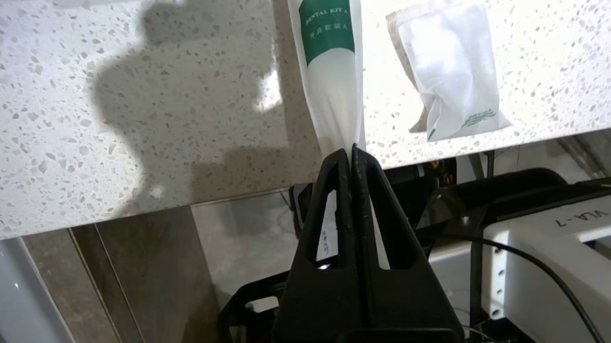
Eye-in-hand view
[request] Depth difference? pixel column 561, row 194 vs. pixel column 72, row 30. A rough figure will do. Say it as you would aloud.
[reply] Twenty-two centimetres.
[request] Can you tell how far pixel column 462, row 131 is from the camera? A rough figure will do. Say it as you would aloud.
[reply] Twenty-one centimetres.
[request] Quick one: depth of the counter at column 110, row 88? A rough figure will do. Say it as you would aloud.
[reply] Twenty-one centimetres.
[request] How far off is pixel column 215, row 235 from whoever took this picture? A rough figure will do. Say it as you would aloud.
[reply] One hundred twenty-two centimetres.
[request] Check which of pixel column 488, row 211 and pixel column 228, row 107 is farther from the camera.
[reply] Pixel column 488, row 211.
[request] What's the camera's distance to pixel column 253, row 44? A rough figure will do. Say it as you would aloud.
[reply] Twenty-one centimetres.
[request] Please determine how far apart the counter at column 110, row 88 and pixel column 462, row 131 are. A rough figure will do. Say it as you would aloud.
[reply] Twenty-one centimetres.
